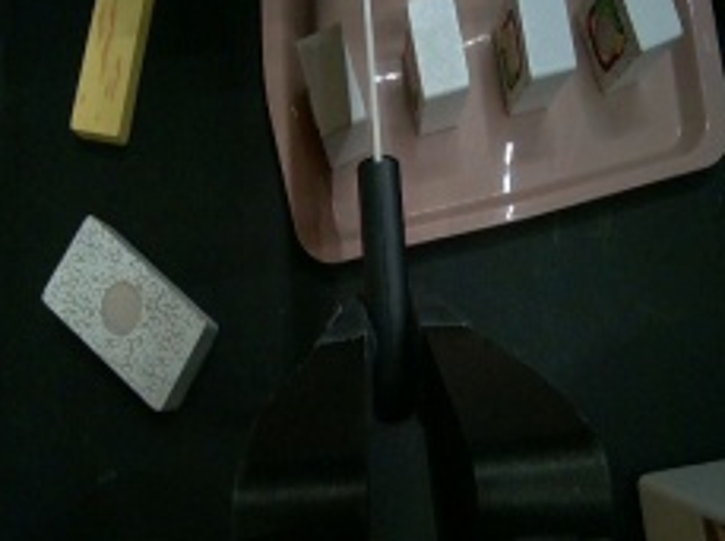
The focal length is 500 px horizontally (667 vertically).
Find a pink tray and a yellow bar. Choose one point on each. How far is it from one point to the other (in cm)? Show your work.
Pink tray: pixel (501, 159), depth ~ 24.6 cm
Yellow bar: pixel (112, 42), depth ~ 25.4 cm
Difference in the image plane ~ 20.4 cm
Depth difference = 25.4 - 24.6 = 0.8 cm
Total distance = sqrt(difference in the image plane**2 + depth difference**2) = sqrt(20.4**2 + 0.8**2) = 20.4 cm
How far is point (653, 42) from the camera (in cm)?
21.3
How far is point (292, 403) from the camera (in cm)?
9.0
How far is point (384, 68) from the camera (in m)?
0.255
